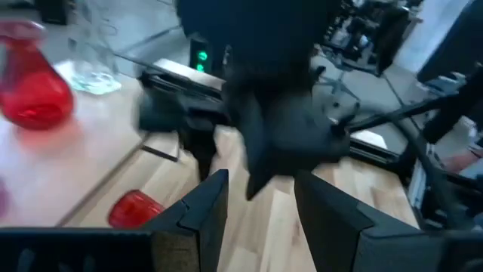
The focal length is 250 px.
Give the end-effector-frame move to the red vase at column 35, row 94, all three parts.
The hand-frame displacement from the fingertips to the red vase at column 35, row 94 is 228 mm left, 11 mm up and 157 mm forward.
